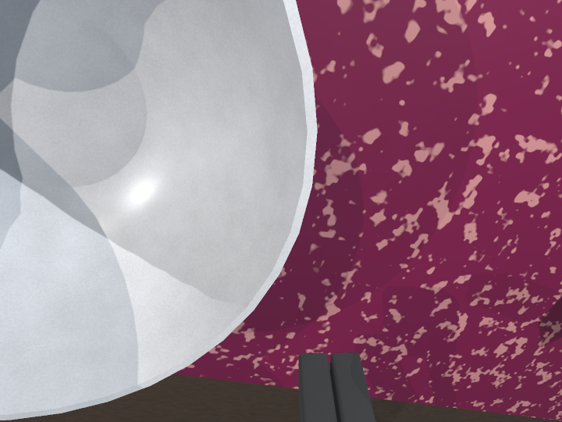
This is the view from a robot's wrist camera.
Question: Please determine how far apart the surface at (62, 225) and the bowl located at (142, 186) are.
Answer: 0.043 m

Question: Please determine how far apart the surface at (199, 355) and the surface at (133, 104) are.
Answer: 0.113 m

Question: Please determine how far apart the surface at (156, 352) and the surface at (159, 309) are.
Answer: 0.020 m

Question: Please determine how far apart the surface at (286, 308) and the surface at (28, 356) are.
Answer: 0.143 m

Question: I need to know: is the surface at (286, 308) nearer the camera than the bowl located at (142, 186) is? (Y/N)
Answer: N

